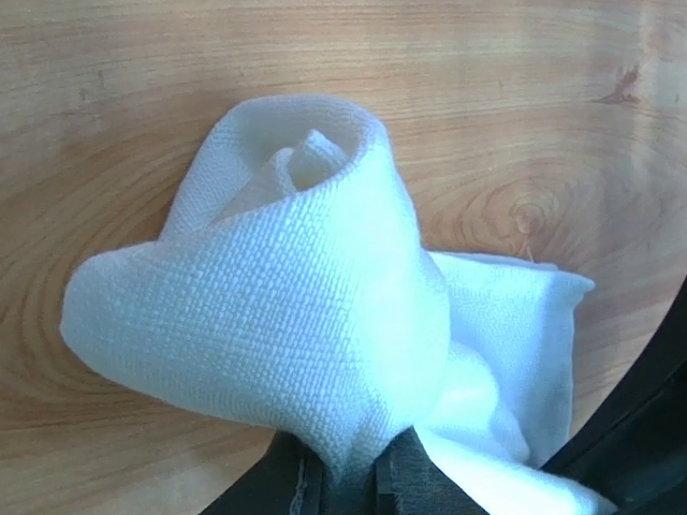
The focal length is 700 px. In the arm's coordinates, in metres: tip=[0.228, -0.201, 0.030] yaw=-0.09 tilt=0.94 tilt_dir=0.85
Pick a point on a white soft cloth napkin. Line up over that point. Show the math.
White soft cloth napkin: at (303, 292)
Spot straight below the gripper: (286, 394)
Gap right in the image ≈ -0.026 m (measured parallel to the ground, though from here the point appears right of the landing spot)
Gap up in the image ≈ 0.030 m
Image right, in the arm's axes = (cos(yaw), sin(yaw)) = (cos(-0.09), sin(-0.09)) = (0.996, -0.090)
Image up, in the arm's axes = (-sin(yaw), cos(yaw)) = (0.090, 0.996)
Move = gap right × image right + gap up × image up = -0.026 × (0.996, -0.090) + 0.030 × (0.090, 0.996) = (-0.023, 0.032) m
New position = tip + move = (0.228, -0.201) + (-0.023, 0.032) = (0.205, -0.169) m
Length of the move = √((-0.023)² + 0.032²) = 0.039 m
Already lined up (within 0.02 m)? 0.039 ≥ 0.02, so no
